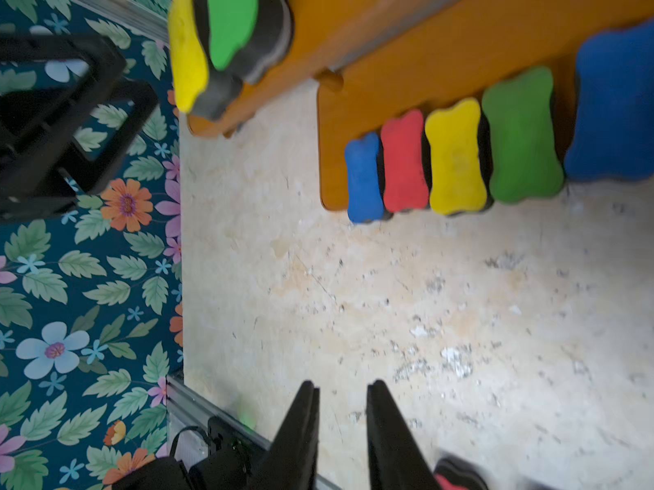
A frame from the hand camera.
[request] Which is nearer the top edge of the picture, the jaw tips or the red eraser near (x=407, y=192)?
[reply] the red eraser near (x=407, y=192)
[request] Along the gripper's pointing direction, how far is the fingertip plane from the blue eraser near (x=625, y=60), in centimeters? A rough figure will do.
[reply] 10 centimeters
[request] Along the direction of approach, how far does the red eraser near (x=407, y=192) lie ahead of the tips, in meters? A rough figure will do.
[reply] 0.14 meters
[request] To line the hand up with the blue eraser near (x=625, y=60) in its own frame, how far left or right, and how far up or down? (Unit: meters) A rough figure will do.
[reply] right 0.14 meters and up 0.10 meters
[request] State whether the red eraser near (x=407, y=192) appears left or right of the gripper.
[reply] right
